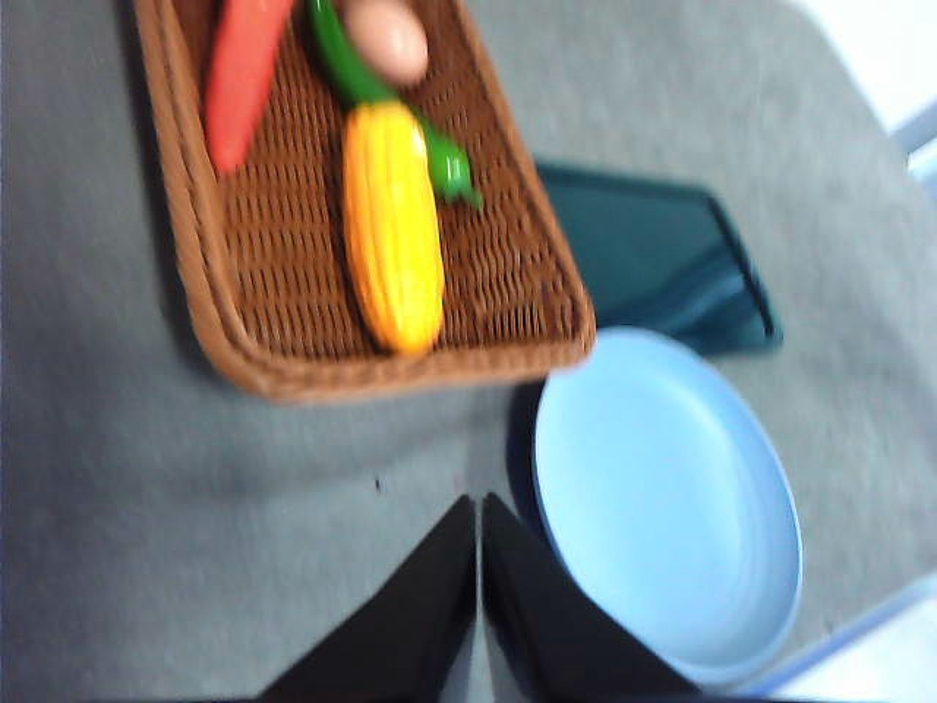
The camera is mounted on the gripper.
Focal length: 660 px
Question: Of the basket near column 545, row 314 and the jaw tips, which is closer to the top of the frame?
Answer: the basket near column 545, row 314

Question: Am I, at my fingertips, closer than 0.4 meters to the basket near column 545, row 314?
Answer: yep

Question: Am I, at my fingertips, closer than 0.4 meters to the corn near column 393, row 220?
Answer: yep

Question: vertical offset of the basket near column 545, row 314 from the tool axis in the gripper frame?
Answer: down: 0.035 meters

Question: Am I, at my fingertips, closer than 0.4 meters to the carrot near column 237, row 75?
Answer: yep

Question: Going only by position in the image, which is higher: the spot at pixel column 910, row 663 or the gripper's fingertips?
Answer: the gripper's fingertips

